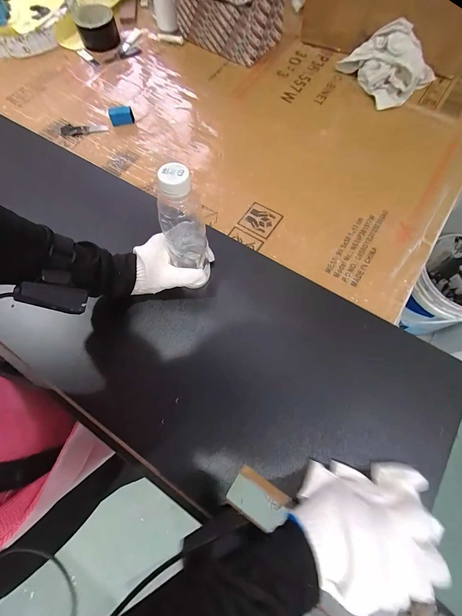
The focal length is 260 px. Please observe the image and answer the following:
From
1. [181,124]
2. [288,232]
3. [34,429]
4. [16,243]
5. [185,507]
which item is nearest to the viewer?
[16,243]

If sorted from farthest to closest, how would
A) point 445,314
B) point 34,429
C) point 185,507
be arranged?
point 445,314
point 34,429
point 185,507

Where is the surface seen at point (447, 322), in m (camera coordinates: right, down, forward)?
(0.719, 0.047, 0.863)

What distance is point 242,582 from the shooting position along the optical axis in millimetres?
208

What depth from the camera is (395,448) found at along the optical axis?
34.1 centimetres

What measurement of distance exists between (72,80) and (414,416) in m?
0.941

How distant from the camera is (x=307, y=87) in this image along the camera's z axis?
1.892ft

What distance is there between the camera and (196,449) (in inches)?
13.37

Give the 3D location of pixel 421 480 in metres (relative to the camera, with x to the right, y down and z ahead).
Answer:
(0.221, 0.200, 0.302)

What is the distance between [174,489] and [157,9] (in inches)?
38.25

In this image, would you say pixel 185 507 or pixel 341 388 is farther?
pixel 341 388

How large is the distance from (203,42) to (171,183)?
578 millimetres

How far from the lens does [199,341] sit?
0.410m

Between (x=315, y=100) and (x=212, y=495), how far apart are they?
0.748 m

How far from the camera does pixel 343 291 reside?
0.409 meters

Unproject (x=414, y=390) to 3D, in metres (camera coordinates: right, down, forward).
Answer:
(0.250, 0.113, 0.354)

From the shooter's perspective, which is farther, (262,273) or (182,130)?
(182,130)

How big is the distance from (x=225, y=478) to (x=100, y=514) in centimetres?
91.3

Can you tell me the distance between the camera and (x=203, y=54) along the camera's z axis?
0.610 m

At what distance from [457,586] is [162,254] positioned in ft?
4.579

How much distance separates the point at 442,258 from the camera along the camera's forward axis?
36.81 inches

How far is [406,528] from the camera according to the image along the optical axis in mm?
248

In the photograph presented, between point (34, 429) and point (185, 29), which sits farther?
point (185, 29)
